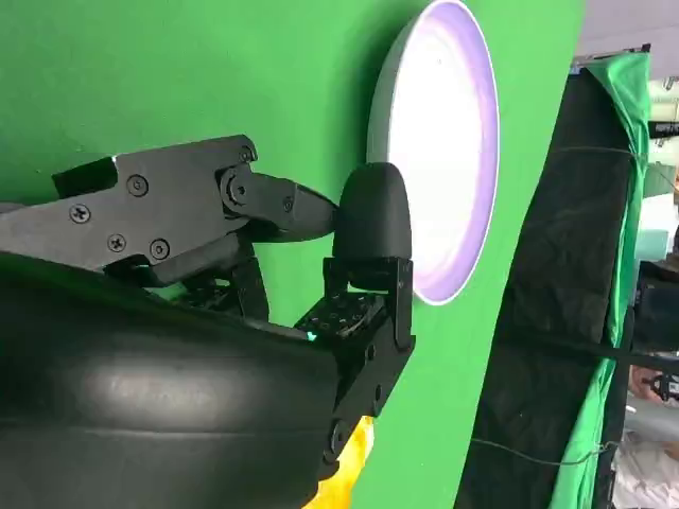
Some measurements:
Point (31, 124) lies at roughly 116 mm from the camera.
Point (35, 110) lies at roughly 116 mm from the camera.
Point (389, 211) lies at roughly 132 mm from the camera.
Point (367, 105) lies at roughly 235 mm from the camera.
Point (48, 220) lies at roughly 69 mm from the camera.
Point (169, 40) lies at roughly 142 mm from the camera.
In camera coordinates, point (394, 251) has a depth of 130 mm.
